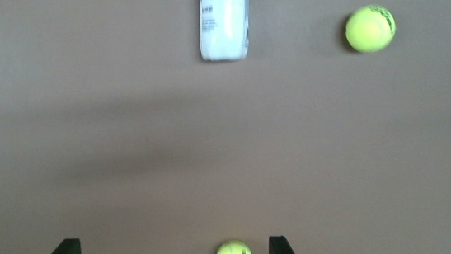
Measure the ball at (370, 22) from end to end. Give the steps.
True size ~ 6.7 cm
Edges: (370, 5), (370, 51)
Size in pixels = 51 - 5 = 46 px
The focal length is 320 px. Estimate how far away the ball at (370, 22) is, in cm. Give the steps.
Depth = focal length * true size / size in pixels = 320 * 6.7 / 46 = 46.6 cm
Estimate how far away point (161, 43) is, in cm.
52.9
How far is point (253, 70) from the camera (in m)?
0.535
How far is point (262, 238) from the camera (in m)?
0.598
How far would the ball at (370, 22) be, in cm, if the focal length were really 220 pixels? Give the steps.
Depth = focal length * true size / size in pixels = 220 * 6.7 / 46 = 32.0 cm
